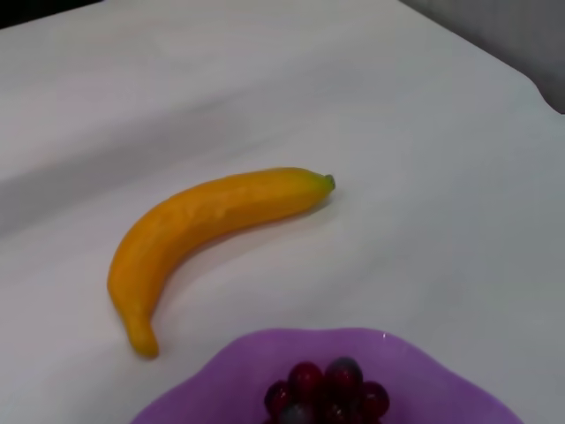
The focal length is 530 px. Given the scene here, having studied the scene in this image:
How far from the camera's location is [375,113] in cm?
51.0

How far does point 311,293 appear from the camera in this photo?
368 millimetres

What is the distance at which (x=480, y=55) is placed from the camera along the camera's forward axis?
58.3 centimetres

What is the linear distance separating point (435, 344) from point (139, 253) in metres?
0.201

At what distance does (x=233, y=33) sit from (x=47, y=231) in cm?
31.8

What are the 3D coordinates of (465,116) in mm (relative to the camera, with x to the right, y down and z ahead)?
(168, -92, 509)

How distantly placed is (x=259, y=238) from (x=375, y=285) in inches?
3.67

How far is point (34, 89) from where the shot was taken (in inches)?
20.53

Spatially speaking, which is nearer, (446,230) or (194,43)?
(446,230)

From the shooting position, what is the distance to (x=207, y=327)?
1.146 feet

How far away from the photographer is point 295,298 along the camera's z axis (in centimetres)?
36.6

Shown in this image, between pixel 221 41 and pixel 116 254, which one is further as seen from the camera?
pixel 221 41

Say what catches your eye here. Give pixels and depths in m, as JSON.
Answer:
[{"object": "banana", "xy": [207, 235], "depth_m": 0.380}]

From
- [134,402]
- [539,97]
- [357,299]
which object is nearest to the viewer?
[134,402]

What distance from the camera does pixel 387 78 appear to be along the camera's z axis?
0.551 meters

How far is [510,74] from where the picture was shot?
0.559 m

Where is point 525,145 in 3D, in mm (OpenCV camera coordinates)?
(212, -61, 482)

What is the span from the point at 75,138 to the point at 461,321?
35.3 centimetres
